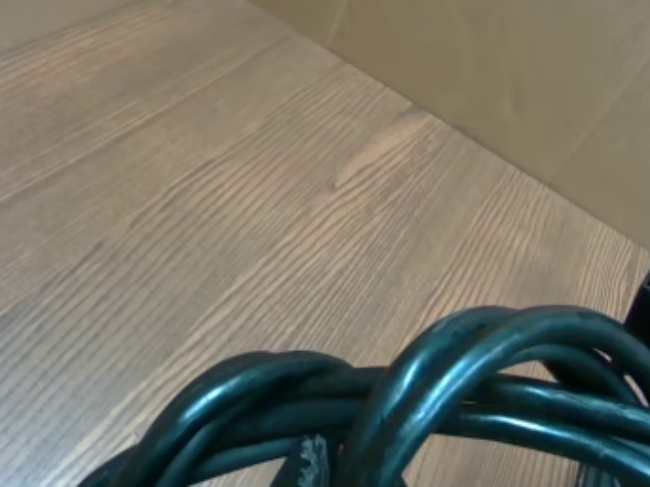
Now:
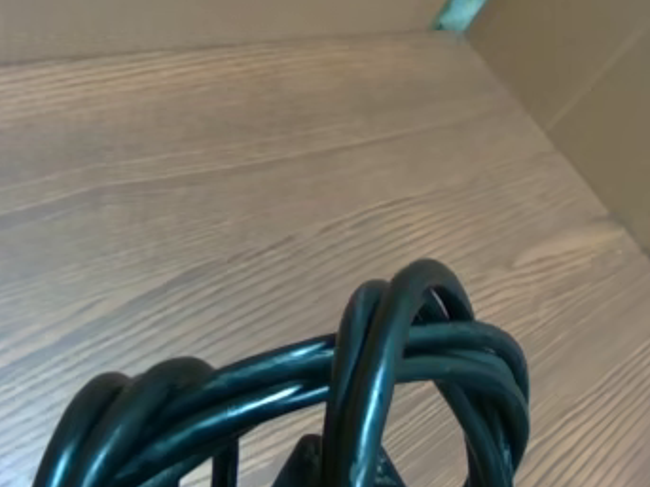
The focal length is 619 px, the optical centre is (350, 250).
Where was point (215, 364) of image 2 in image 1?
[62, 400]
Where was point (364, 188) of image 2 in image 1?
[162, 166]
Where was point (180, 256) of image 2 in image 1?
out of view
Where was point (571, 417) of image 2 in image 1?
[434, 303]
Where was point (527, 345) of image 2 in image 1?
[373, 254]
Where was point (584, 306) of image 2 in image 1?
[414, 197]
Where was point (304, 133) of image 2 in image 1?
[77, 134]
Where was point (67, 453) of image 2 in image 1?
on the gripper
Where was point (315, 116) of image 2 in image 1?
[84, 113]
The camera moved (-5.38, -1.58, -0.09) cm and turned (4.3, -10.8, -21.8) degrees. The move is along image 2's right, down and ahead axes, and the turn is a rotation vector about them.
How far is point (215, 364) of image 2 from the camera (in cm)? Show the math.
Match in image 1: (62, 400)
Lens distortion: small
With the camera's turn undone = (62, 400) rotated by (-4.3, 10.8, 21.8) degrees = (148, 346)
Parallax in x = 148 - 215 = -67 px
Pixels from centre = 148 - 350 = -202 px
Depth = (focal length * move right - pixels from centre * move ahead) / parallax = (619 * (-5.38) - (-202) * (-0.09)) / (-67) = (-3330.22 - 18.18) / (-67) = -3348.4 / (-67) = 50.0 cm
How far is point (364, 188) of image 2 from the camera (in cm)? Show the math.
Match in image 1: (162, 166)
Lens distortion: small
With the camera's turn undone = (162, 166) rotated by (-4.3, 10.8, 21.8) degrees = (316, 174)
Parallax in x = 316 - 364 = -48 px
Pixels from centre = 316 - 350 = -34 px
Depth = (focal length * move right - pixels from centre * move ahead) / parallax = (619 * (-5.38) - (-34) * (-0.09)) / (-48) = (-3330.22 - 3.06) / (-48) = -3333.28 / (-48) = 69.4 cm
